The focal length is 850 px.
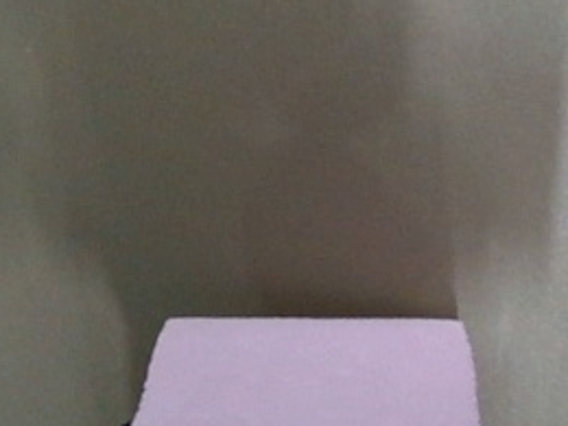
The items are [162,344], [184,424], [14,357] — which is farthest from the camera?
[14,357]

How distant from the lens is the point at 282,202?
7.00 inches

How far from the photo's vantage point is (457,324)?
165 mm

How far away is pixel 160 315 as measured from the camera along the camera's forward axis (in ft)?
0.632

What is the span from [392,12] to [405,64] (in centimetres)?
1.0

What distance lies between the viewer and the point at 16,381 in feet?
0.677

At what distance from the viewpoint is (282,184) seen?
0.177 meters

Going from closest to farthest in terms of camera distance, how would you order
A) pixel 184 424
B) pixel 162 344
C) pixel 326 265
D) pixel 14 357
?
1. pixel 184 424
2. pixel 162 344
3. pixel 326 265
4. pixel 14 357

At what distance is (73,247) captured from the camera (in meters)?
0.192

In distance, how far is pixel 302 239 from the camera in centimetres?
18.0

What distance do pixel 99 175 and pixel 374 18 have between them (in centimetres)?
6.8

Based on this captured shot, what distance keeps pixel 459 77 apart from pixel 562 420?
7.9 cm

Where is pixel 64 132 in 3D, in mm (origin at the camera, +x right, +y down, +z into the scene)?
(-46, -17, 183)

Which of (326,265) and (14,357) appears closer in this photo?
(326,265)

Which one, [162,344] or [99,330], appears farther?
[99,330]

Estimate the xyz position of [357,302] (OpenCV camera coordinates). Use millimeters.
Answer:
(16, 19, 182)

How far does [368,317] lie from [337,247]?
1.7 cm

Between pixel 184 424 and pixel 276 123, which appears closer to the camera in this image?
pixel 184 424

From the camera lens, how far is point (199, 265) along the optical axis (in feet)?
0.612

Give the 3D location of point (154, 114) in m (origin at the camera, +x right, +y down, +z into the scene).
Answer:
(-0.026, -0.020, 0.178)

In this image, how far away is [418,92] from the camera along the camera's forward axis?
165 millimetres

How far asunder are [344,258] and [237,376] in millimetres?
42

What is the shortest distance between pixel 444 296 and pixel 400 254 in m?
0.013
